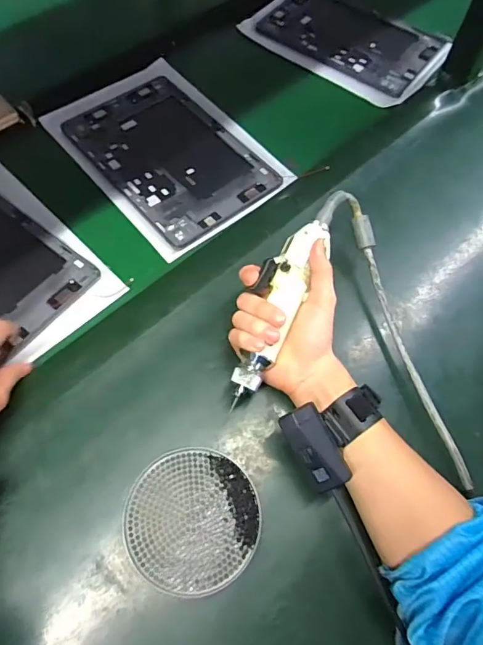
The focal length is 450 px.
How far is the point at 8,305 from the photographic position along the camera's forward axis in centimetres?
47.3

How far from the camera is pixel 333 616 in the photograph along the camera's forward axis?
37.1 centimetres

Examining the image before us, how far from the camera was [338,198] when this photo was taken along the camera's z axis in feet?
1.52

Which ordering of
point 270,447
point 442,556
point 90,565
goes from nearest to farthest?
point 442,556 → point 90,565 → point 270,447

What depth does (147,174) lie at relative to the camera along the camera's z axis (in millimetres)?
559

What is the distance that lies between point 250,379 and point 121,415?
124 mm

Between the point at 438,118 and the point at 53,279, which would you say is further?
the point at 438,118

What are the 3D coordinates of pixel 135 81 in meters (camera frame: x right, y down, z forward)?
(-0.146, -0.334, 0.626)

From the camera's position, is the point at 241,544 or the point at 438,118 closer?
the point at 241,544

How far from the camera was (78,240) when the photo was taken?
0.51 metres

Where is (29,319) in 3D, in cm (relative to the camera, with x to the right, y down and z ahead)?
(-21.8, -0.3, 46.4)

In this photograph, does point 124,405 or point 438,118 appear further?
point 438,118

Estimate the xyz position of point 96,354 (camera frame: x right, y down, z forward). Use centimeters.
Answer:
(-13.9, 3.1, 43.2)

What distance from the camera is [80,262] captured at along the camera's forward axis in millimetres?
498

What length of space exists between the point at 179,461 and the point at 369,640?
213 mm

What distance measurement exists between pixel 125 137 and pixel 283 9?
0.35m

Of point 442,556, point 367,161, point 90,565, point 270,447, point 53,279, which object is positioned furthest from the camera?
point 367,161

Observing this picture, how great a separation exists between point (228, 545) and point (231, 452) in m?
0.08

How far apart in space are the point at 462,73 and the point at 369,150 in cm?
18.2

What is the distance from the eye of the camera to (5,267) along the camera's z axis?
49.4 cm

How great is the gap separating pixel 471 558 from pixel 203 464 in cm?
21.9

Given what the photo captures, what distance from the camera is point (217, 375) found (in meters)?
0.44

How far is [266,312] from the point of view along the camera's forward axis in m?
0.41
